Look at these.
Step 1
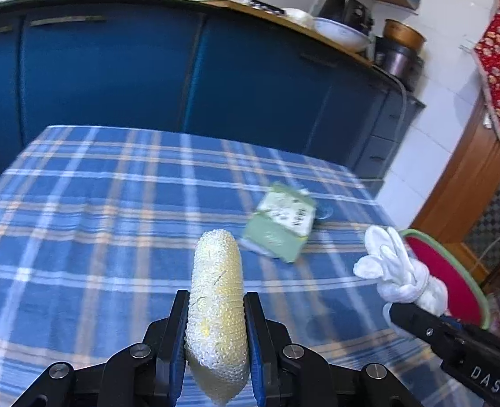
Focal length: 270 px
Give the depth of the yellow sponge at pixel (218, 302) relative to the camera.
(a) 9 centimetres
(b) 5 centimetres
a
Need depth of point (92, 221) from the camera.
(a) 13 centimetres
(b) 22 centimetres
b
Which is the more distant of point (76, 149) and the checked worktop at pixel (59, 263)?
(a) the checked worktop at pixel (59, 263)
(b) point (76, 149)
b
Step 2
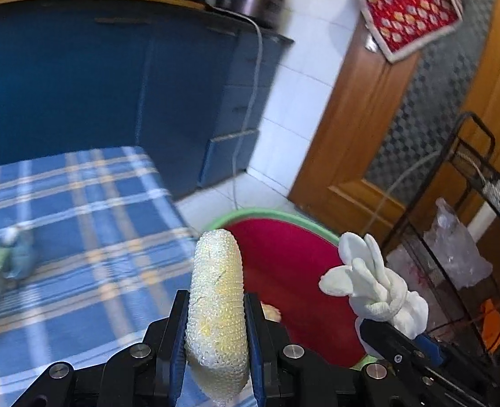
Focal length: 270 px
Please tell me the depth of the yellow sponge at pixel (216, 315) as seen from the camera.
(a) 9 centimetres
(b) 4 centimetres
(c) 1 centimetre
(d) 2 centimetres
a
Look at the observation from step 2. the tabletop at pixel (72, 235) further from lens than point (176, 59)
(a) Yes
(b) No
b
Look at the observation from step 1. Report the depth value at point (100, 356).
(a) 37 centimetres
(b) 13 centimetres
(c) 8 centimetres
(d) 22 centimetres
b
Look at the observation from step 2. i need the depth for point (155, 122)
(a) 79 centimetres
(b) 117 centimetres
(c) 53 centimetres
a
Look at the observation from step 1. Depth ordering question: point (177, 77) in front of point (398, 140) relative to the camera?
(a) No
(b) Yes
b
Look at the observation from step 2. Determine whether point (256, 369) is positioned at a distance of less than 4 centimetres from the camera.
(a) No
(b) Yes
a
